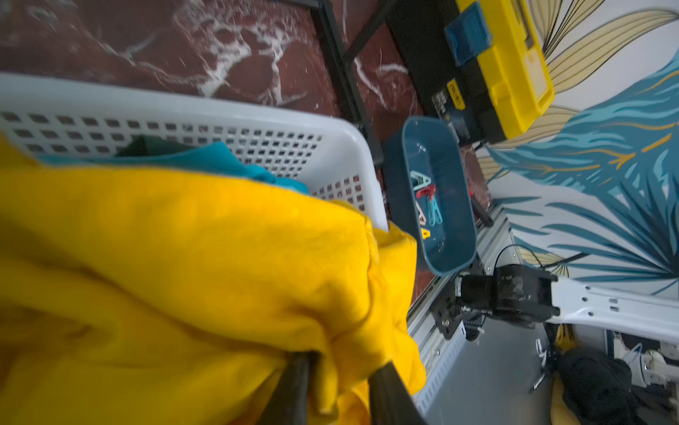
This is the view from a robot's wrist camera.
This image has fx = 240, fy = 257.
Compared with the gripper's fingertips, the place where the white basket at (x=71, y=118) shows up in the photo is higher.
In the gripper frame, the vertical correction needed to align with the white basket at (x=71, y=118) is 2.8 in up.
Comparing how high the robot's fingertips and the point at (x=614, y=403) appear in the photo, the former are higher.
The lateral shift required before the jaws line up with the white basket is 6.3 in to the left.
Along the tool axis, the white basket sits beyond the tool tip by 3.5 in.
